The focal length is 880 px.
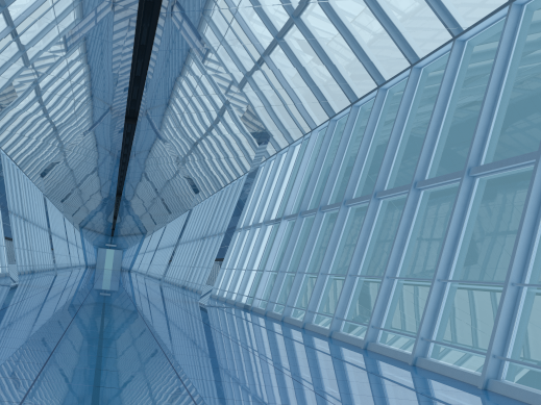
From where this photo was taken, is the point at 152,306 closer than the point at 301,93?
No

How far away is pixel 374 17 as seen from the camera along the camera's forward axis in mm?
11612

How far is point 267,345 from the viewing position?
11.7m

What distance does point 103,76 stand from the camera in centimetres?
1449

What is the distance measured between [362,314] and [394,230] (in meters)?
2.91

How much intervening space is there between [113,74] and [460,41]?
5451 mm

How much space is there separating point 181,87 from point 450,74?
4507 mm

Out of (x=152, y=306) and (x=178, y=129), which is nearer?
(x=152, y=306)

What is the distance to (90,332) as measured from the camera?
34.7ft

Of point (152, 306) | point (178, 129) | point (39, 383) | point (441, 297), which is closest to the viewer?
point (39, 383)

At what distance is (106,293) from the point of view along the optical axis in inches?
963

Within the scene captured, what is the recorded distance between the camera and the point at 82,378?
21.3ft

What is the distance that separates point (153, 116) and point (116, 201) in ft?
94.0

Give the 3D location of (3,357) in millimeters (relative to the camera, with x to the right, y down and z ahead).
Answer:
(-2049, 1153, 7180)

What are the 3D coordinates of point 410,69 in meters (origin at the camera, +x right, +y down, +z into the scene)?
(2.46, -2.31, 15.72)

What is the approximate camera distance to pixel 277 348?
11391 millimetres

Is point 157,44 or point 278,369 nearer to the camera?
point 278,369

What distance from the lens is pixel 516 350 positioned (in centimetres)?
3113

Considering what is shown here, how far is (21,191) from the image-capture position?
136 ft

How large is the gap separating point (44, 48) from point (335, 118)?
9139mm

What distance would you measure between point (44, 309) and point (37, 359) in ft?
22.5

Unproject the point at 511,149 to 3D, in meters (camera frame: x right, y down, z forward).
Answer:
(8.62, -2.02, 33.41)

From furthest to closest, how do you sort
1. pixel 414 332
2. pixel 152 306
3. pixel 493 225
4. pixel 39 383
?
pixel 493 225, pixel 414 332, pixel 152 306, pixel 39 383
